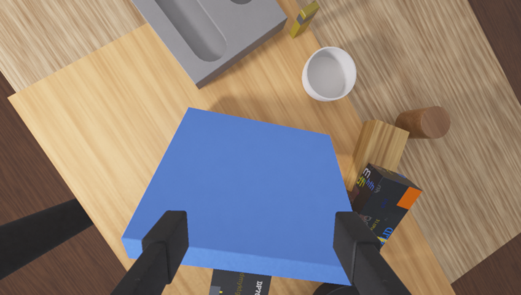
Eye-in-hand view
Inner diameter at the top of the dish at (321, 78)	0.055 m
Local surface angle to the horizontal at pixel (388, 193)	20°
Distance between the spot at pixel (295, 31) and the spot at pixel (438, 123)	0.186 m
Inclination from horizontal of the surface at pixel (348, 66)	86°
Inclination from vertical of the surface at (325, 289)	23°
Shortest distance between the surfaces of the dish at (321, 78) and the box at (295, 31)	0.029 m
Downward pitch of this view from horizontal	84°
